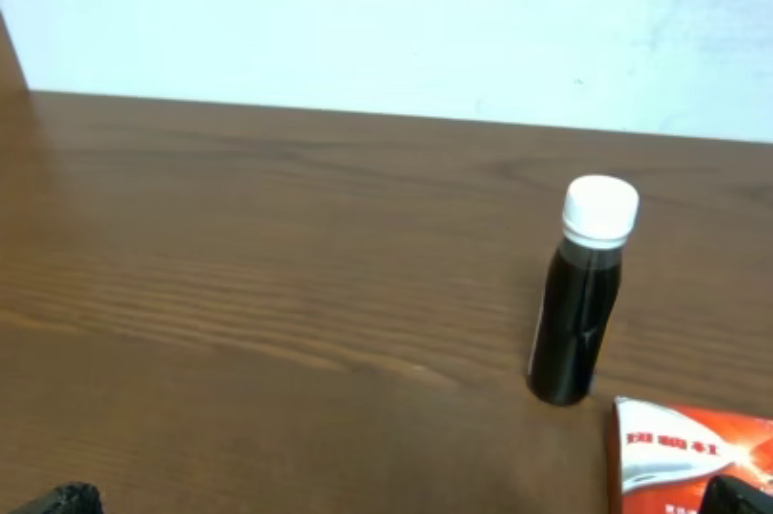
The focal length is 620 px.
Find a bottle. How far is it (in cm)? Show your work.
Location: (601, 197)
Endpoints: (547, 282), (614, 298)
Apparent size = sqrt((614 - 547)^2 + (298 - 282)^2) = 69 px
True size ≈ 3.0 cm
Distance = focal length * true size / apparent size = 620 * 3.0 / 69 = 27.0 cm
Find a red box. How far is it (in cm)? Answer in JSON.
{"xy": [678, 444], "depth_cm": 25.8}
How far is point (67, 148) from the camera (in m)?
0.563
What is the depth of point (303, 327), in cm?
36.5
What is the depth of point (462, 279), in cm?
39.9
